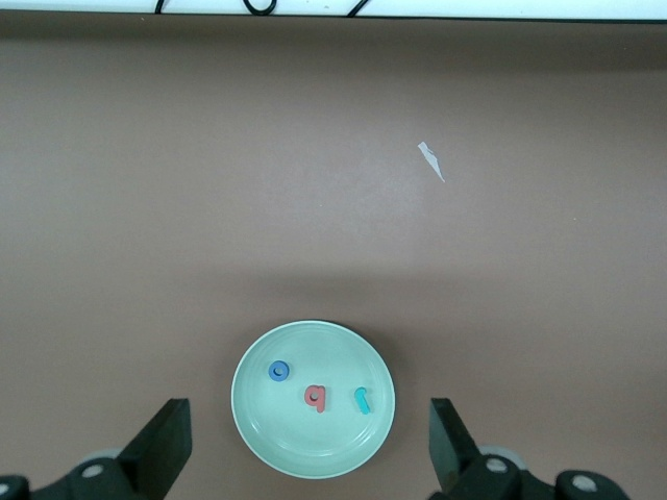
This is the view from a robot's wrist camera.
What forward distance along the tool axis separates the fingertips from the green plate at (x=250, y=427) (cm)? Something like 32 cm.
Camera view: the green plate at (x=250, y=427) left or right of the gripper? Should be left.
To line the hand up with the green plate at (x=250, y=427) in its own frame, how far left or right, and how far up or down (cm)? The gripper should go 10 cm left and 18 cm down.
